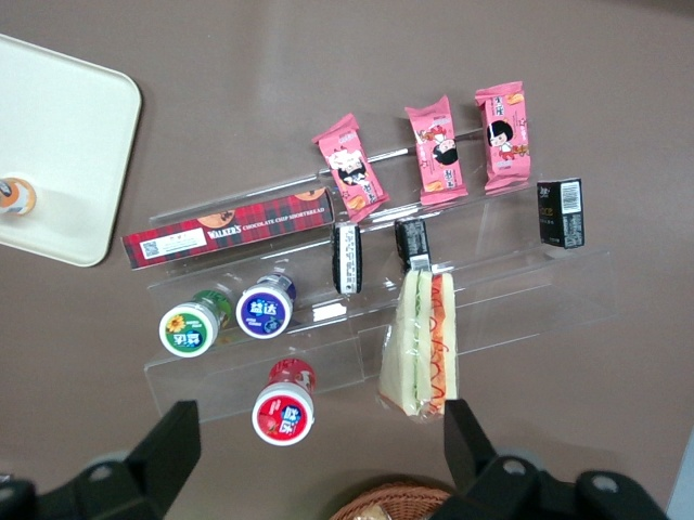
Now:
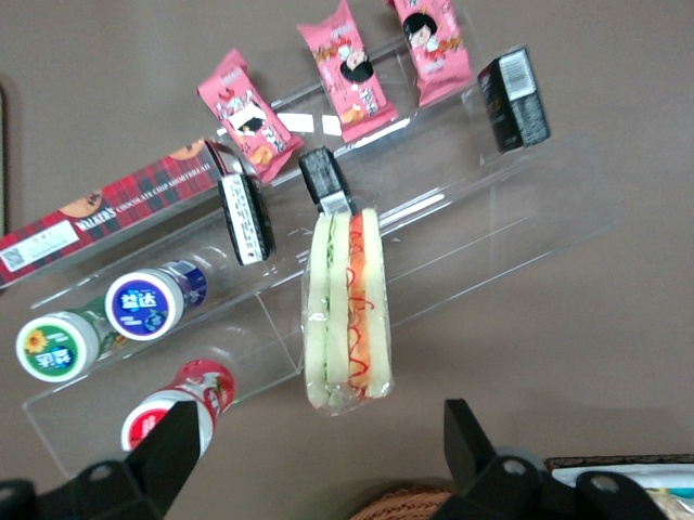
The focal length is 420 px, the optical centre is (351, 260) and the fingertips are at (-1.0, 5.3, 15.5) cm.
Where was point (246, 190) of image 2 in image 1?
[356, 238]
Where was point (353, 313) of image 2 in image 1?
[434, 352]
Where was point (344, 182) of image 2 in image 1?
[428, 246]
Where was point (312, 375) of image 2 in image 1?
[407, 393]
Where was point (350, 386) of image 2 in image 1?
[430, 404]
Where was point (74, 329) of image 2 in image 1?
[207, 320]
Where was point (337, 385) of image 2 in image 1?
[422, 402]
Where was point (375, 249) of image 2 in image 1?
[451, 306]
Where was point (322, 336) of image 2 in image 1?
[413, 366]
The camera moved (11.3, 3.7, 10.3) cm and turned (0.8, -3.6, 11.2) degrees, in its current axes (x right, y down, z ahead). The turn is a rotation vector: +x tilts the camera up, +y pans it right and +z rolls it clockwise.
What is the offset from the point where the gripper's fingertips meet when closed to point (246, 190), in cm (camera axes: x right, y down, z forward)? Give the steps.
Match in image 1: (356, 238)
Lens distortion: small
Corrected for the turn = (356, 238) rotated by (-0.8, 3.6, -11.2) degrees = (378, 241)
Disparity in x = 378 - 246 = 132 px
Pixels from centre = 378 - 351 = 27 px
Depth = (focal length * move right - pixels from centre * move ahead) / disparity = (420 * 11.3 - 27 * 10.3) / 132 = (4746 - 278.1) / 132 = 4467.9 / 132 = 33.8 cm
Right of the camera = (x - centre x) * depth / focal length = (246 - 351) * 33.8 / 420 = -8.4 cm
Down from the camera = (y - centre y) * depth / focal length = (190 - 260) * 33.8 / 420 = -5.6 cm
Offset = (right, down, depth) - fingertips = (-8.4, -5.6, 33.8) - (-1.0, 5.3, 15.5) = (-7.4, -10.9, 18.3) cm
Between the fingers? no
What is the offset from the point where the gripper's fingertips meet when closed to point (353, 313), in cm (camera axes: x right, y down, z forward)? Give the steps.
Match in image 1: (434, 352)
Lens distortion: small
Corrected for the turn = (434, 352) rotated by (-0.8, 3.6, -11.2) degrees = (479, 339)
Disparity in x = 479 - 353 = 126 px
Pixels from centre = 479 - 351 = 128 px
Depth = (focal length * move right - pixels from centre * move ahead) / disparity = (420 * 11.3 - 128 * 10.3) / 126 = (4746 - 1318.4) / 126 = 3427.6 / 126 = 27.2 cm
Right of the camera = (x - centre x) * depth / focal length = (353 - 351) * 27.2 / 420 = 0.1 cm
Down from the camera = (y - centre y) * depth / focal length = (313 - 260) * 27.2 / 420 = 3.4 cm
Offset = (right, down, depth) - fingertips = (0.1, 3.4, 27.2) - (-1.0, 5.3, 15.5) = (1.1, -1.9, 11.7) cm
Between the fingers? no
